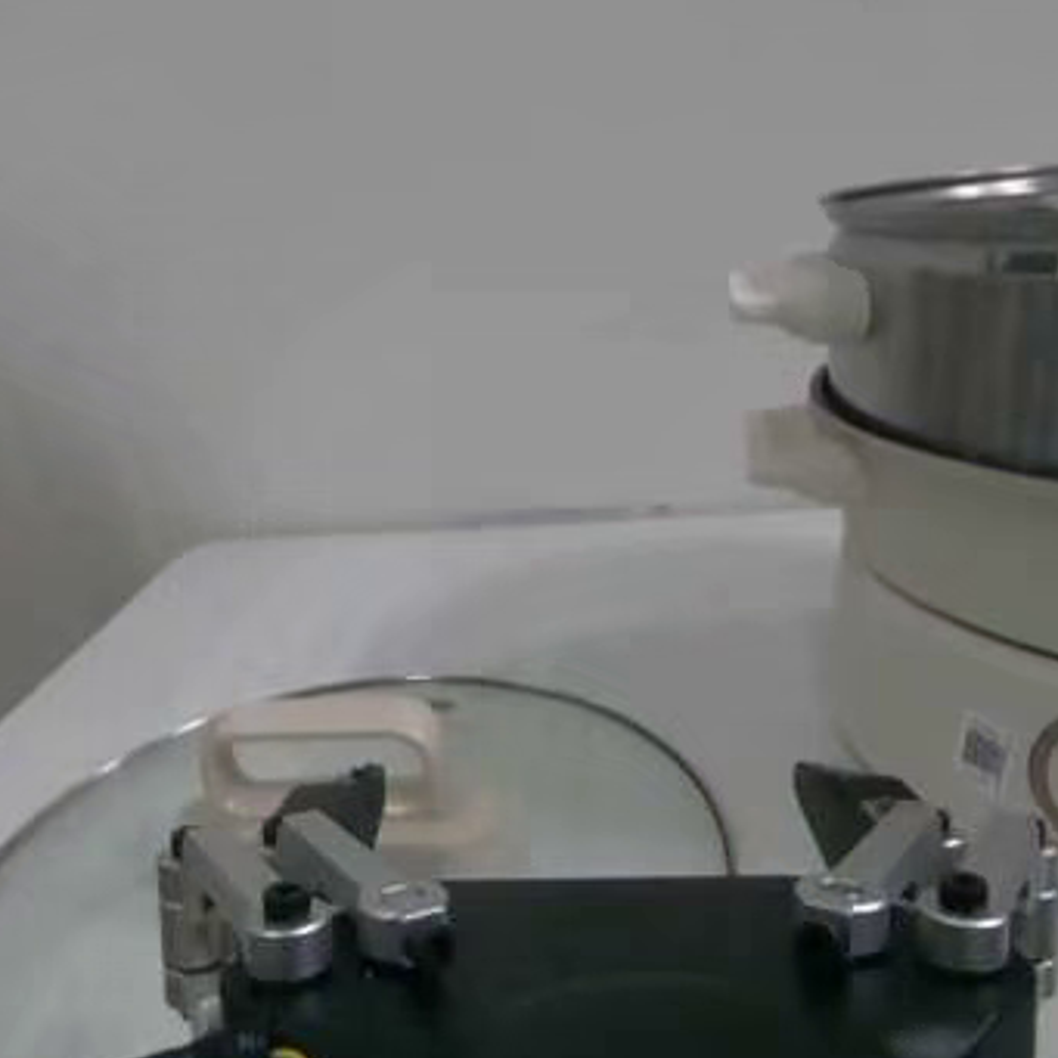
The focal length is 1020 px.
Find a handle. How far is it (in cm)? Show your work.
Position in the image: (802, 293)
Edge pixels: (730, 299), (870, 299)
Apparent size = 870 - 730 = 140 px
Real size ≈ 4.6 cm
Depth = focal length · real size / apparent size = 1020 · 4.6 / 140 = 33.5 cm
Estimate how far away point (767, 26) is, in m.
0.61
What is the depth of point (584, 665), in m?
0.52
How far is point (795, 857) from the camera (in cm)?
37.0
